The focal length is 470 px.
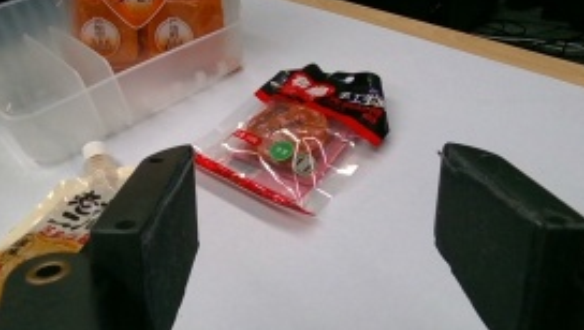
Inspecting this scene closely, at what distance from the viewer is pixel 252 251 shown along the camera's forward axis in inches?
11.02

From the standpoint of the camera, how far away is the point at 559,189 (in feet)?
0.974

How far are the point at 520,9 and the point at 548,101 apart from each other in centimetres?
202.2

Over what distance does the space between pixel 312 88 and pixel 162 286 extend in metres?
0.320

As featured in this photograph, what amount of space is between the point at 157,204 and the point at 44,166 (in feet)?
1.110

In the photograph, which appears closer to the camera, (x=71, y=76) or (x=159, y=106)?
(x=71, y=76)

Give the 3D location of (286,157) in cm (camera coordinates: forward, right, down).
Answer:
(31.7, -0.4, -0.5)

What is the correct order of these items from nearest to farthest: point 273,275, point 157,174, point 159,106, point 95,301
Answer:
point 95,301 < point 157,174 < point 273,275 < point 159,106

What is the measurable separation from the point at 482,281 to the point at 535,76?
14.71 inches

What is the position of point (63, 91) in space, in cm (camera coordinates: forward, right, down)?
(41.8, -21.0, -6.8)

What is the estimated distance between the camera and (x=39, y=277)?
65 millimetres

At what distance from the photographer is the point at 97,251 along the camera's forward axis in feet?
0.222

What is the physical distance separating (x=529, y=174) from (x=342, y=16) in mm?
309

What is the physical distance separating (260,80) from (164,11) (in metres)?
0.108

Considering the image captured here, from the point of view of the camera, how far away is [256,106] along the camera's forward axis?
1.227ft

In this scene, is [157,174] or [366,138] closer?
[157,174]

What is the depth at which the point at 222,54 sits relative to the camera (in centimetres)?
42.8

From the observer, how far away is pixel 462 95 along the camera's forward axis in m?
0.389

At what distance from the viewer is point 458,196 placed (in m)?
0.093

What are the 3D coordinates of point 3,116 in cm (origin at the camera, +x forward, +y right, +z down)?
(32.8, -20.8, -3.5)

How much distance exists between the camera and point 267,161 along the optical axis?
1.052 feet

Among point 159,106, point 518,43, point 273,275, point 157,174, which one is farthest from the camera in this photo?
point 518,43

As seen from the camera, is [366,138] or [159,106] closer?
[366,138]
